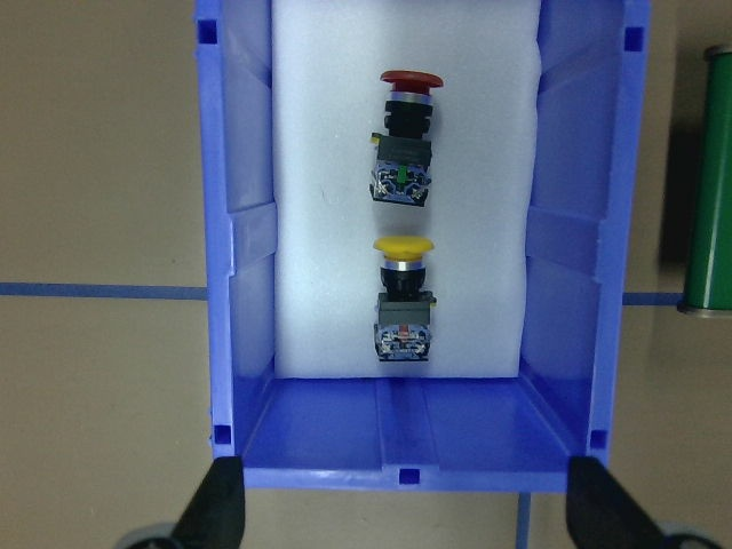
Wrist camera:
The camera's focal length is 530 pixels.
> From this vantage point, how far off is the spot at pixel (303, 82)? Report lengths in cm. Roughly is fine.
34
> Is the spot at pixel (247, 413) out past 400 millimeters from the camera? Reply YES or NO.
NO
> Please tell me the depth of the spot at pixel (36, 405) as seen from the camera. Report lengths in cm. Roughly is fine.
41
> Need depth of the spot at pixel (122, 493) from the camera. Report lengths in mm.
422
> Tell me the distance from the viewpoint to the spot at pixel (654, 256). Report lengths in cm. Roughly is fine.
39
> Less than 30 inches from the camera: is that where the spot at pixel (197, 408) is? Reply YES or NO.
YES
